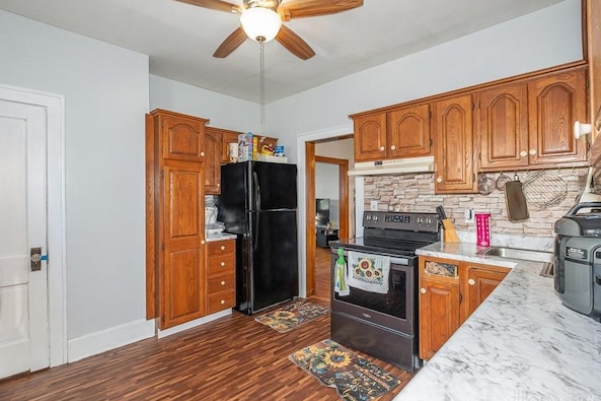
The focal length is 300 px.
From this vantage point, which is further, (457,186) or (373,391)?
(457,186)

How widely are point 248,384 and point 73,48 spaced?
122 inches

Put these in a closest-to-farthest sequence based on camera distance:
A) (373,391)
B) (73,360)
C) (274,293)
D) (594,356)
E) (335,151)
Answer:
(594,356) < (373,391) < (73,360) < (274,293) < (335,151)

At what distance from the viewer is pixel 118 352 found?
261 cm

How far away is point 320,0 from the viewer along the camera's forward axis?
1.72 m

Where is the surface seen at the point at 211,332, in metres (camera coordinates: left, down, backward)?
(0.91, 1.34, -3.02)

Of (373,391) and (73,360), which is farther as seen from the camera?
(73,360)

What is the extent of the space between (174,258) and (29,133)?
157cm

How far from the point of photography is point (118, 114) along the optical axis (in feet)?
9.05

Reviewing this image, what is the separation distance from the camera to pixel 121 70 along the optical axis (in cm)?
278

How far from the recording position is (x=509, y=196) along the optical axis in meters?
2.37

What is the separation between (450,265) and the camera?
2.17 meters

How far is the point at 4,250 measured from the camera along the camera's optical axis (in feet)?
7.30

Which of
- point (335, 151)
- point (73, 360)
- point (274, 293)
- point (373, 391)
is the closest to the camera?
point (373, 391)

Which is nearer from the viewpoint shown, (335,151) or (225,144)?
(225,144)

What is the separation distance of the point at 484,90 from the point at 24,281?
12.8 ft

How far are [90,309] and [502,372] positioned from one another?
9.96ft

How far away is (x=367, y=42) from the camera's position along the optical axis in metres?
2.76

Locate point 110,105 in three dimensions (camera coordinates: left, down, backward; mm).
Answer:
(1764, -887, -2721)

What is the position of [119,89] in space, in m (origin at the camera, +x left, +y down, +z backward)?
(1.72, -1.05, -2.77)

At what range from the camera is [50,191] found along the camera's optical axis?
2399mm

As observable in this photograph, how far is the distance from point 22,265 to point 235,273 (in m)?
1.91

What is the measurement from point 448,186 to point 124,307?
123 inches
